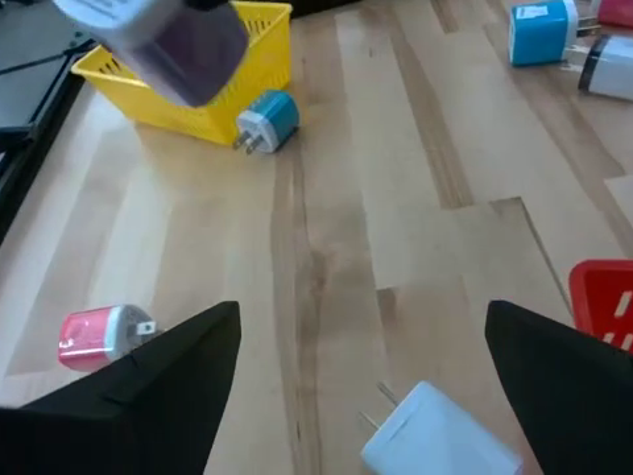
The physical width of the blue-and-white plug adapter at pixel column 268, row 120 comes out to 3 cm.
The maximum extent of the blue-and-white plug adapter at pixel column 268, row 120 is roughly 5 cm.
